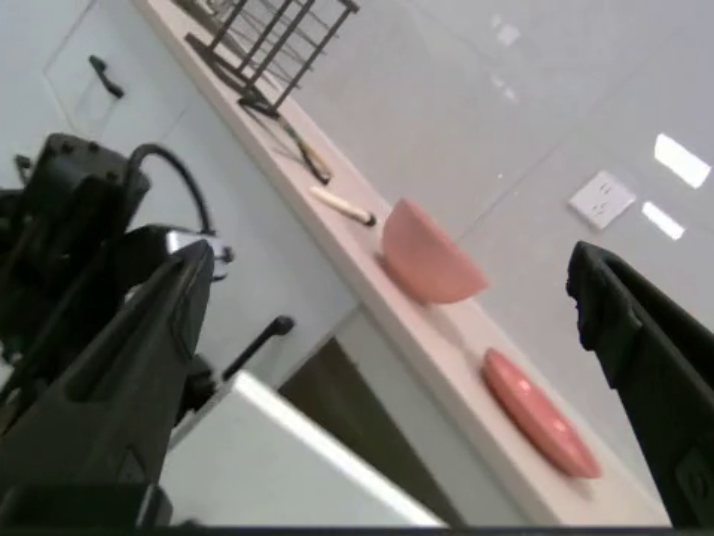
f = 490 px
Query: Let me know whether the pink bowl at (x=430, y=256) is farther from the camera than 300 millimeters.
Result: yes
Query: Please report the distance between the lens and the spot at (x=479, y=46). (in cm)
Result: Close to 112.7 centimeters.
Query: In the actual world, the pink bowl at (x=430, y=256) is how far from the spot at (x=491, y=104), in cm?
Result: 71.2 centimeters or so.
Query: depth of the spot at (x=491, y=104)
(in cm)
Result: The camera is 108.5 centimeters from the spot at (x=491, y=104).
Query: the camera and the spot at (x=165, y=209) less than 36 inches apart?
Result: yes
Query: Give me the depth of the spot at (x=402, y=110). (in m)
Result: I'd say 1.197 meters.
